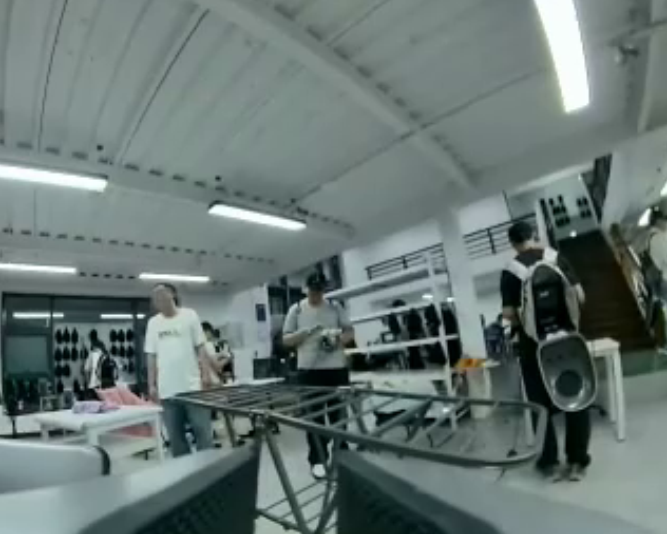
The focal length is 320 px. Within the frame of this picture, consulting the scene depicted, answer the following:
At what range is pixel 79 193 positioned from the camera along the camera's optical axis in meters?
2.734

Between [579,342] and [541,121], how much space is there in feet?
7.677

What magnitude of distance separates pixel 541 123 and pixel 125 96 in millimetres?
3729

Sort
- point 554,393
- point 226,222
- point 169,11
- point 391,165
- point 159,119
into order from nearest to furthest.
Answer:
1. point 169,11
2. point 554,393
3. point 159,119
4. point 391,165
5. point 226,222

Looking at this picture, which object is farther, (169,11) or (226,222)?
(226,222)

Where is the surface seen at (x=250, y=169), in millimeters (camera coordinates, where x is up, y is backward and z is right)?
(1005, -3137, -840)

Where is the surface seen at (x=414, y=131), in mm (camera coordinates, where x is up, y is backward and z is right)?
(1150, -2604, 696)

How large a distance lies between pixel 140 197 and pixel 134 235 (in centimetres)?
112.6

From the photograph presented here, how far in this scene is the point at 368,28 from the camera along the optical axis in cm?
178.3

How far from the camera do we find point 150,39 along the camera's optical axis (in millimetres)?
1521

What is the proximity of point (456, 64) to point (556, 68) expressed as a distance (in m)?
0.732

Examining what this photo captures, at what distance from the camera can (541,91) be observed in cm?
243.0

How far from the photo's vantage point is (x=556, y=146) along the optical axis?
3.233 meters

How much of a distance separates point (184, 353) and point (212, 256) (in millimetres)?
3310

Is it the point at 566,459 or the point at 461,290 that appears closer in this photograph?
the point at 566,459

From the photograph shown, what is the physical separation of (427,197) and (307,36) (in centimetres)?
293.5

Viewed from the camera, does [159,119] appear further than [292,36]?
Yes

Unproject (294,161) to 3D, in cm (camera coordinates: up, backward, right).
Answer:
(107.5, -314.7, -38.4)

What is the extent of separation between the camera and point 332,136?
2.828 m

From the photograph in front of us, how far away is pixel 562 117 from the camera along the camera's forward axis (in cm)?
277.7

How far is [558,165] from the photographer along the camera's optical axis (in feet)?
10.650

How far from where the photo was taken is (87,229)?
137.33 inches

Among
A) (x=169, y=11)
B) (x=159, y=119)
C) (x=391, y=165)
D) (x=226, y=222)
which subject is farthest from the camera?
(x=226, y=222)
